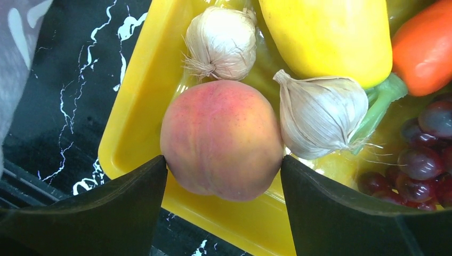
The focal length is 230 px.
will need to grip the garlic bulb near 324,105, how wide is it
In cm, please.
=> 3.9
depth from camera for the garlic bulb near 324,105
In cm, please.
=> 10.7
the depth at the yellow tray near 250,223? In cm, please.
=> 16.4
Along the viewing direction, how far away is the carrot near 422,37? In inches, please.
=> 5.0
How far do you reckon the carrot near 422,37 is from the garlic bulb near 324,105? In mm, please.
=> 78
